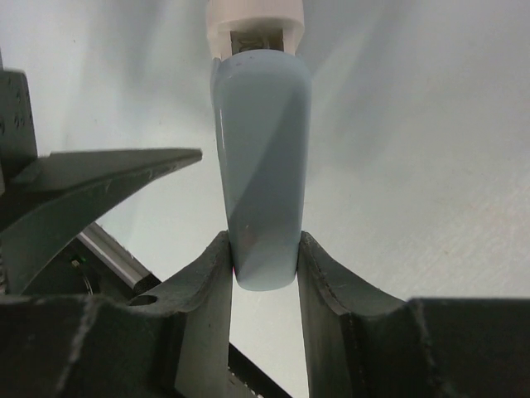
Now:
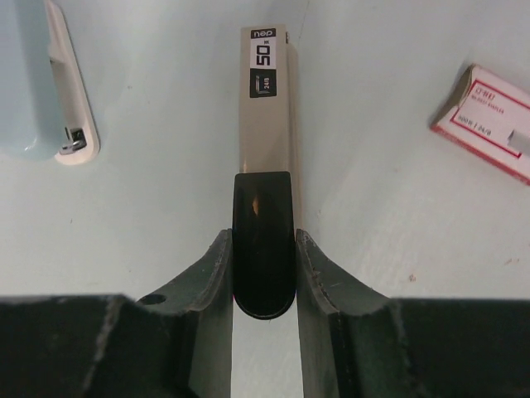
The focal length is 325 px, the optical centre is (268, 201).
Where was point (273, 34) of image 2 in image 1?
out of view
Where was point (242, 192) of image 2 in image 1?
moved
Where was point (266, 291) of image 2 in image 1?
moved
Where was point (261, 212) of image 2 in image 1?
moved
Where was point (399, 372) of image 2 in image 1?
on the gripper
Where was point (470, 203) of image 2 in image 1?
out of view
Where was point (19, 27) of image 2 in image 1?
out of view
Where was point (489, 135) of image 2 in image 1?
out of view
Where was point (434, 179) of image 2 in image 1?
out of view
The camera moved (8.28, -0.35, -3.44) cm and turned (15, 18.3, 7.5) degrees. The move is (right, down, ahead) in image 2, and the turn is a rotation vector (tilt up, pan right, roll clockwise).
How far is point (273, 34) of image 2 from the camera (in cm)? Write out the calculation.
Match in image 1: out of view, so can't triangulate
Estimated depth ≈ 16.3 cm
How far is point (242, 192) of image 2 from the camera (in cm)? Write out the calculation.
Match in image 1: it moved, so can't triangulate
Estimated depth ≈ 14.1 cm
